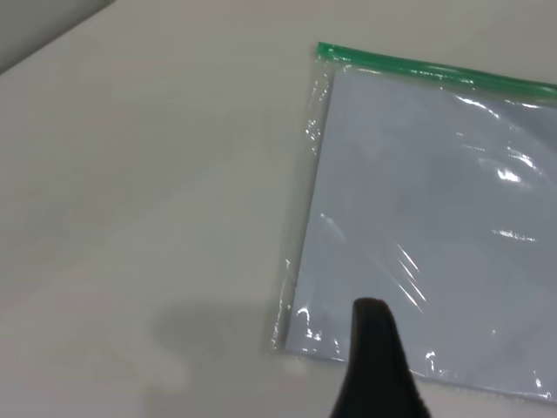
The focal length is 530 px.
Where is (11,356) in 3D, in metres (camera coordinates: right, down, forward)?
(-0.185, 0.096, 0.366)

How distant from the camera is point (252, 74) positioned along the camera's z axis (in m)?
0.42

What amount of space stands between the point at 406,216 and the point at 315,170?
0.252ft

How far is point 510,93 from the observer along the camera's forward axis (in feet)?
1.40

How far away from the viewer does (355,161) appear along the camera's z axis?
408 millimetres

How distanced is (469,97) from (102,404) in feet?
1.16

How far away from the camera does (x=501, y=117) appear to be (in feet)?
1.38

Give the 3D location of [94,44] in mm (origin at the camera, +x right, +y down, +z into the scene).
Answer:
(-149, -134, 422)

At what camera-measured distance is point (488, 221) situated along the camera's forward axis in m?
0.40

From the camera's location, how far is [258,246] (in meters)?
0.39

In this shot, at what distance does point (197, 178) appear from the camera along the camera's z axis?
40.1cm

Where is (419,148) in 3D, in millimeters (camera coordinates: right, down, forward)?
(104, -52, 412)

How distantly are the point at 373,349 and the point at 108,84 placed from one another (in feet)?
1.21

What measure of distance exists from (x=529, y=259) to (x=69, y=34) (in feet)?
1.28

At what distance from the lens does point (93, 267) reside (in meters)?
0.38

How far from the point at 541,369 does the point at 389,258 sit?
0.13 meters

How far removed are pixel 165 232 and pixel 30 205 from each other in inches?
3.88

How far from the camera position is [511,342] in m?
0.38
